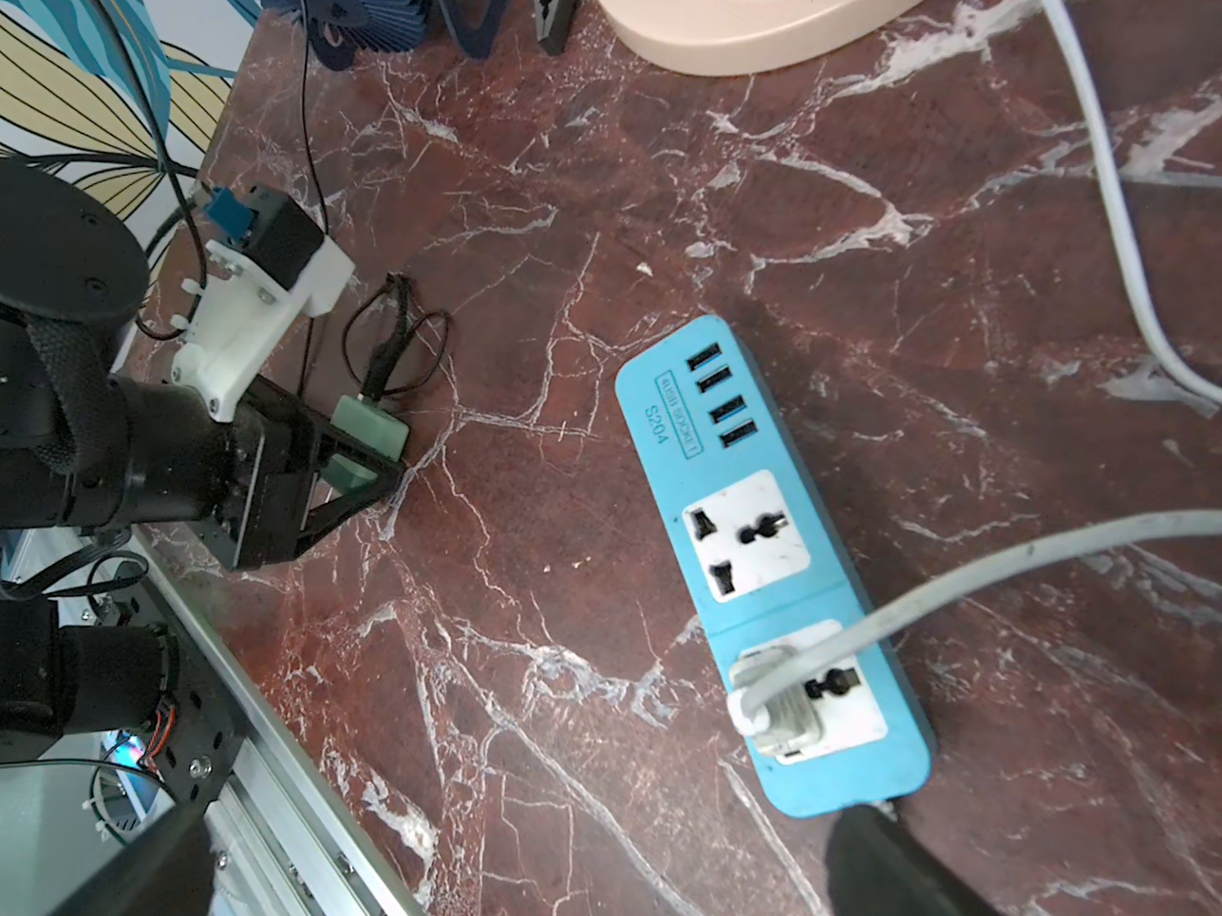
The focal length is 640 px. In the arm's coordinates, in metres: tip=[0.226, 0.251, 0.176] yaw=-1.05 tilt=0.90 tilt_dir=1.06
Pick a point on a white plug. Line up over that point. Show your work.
White plug: at (775, 710)
Going straight down, the gripper lands at: (750, 749)
Offset right in the image ≈ 0.009 m
Offset up in the image ≈ 0.011 m
Image right, in the arm's axes = (cos(yaw), sin(yaw)) = (cos(-1.05), sin(-1.05)) = (0.498, -0.867)
Image up, in the arm's axes = (-sin(yaw), cos(yaw)) = (0.867, 0.498)
Move = offset right × image right + offset up × image up = 0.009 × (0.498, -0.867) + 0.011 × (0.867, 0.498) = (0.014, -0.002) m
Goal = tip + move = (0.226, 0.251) + (0.014, -0.002) = (0.240, 0.249) m
Length of the move = √(0.014² + (-0.002)²) = 0.014 m
Lined up to begin with (within 0.02 m)? 0.014 < 0.02, so yes
